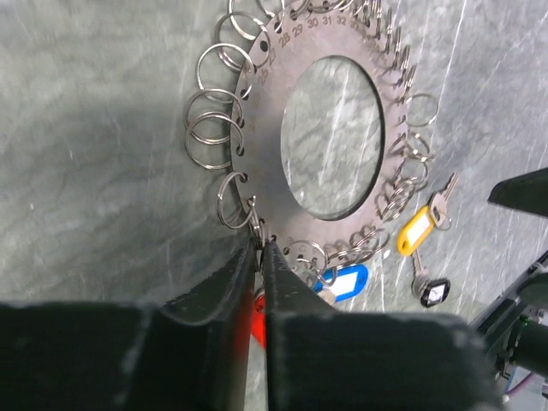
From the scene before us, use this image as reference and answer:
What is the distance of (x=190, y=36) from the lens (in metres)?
0.127

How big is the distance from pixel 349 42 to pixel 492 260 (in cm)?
31.7

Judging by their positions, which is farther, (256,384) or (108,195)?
(108,195)

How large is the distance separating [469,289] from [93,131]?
1.205 feet

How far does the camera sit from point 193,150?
5.37 inches

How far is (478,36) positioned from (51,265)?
0.326 m

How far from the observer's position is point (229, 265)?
111 millimetres

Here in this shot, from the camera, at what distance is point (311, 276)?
0.612ft

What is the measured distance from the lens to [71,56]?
0.346ft

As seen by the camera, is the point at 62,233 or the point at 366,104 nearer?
the point at 62,233

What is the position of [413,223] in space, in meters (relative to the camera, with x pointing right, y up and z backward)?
(0.105, -0.012, -0.248)

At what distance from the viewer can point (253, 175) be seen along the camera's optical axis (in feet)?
0.506

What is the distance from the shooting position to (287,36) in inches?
6.07

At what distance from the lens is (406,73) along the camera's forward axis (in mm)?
214

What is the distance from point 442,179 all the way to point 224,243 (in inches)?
7.87

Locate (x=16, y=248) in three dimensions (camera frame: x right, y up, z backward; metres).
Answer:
(-0.081, -0.013, -0.105)

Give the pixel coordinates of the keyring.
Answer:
[266,145]

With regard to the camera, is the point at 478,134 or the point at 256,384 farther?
the point at 478,134
